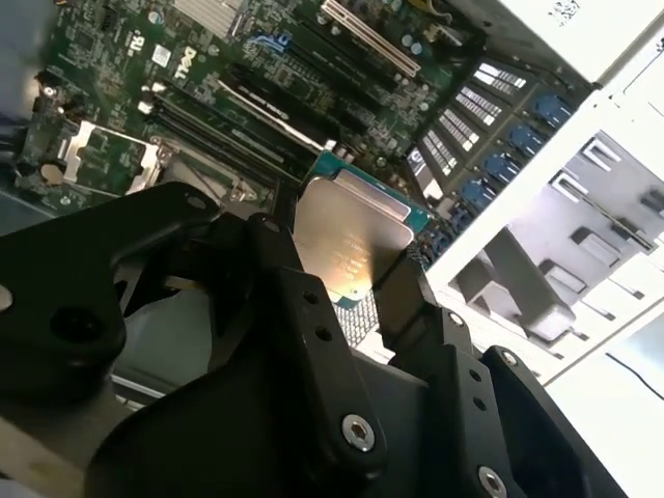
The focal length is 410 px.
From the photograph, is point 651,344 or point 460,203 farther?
point 651,344

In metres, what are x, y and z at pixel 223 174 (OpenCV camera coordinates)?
(-0.097, -0.067, 0.371)

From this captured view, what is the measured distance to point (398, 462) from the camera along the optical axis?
6.9 cm

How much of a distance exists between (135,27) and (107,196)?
0.15m

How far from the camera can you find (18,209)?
1.225 feet

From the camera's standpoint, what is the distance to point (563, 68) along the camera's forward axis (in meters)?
0.20

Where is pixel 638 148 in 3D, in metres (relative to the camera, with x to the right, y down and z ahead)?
(0.294, -0.095, 0.389)

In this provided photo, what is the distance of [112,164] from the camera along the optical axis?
36.8 centimetres

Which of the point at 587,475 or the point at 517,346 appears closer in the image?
the point at 587,475

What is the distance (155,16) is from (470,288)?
1.223 feet

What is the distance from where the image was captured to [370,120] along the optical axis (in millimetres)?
348

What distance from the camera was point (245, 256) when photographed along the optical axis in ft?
0.35

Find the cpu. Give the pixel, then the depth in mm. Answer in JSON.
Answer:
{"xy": [349, 244], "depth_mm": 146}

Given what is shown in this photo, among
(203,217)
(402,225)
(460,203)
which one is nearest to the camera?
(203,217)

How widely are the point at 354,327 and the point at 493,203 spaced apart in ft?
0.47

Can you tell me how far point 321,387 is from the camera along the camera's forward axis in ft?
0.22

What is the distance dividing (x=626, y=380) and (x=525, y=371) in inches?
23.57

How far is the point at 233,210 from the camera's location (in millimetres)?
122
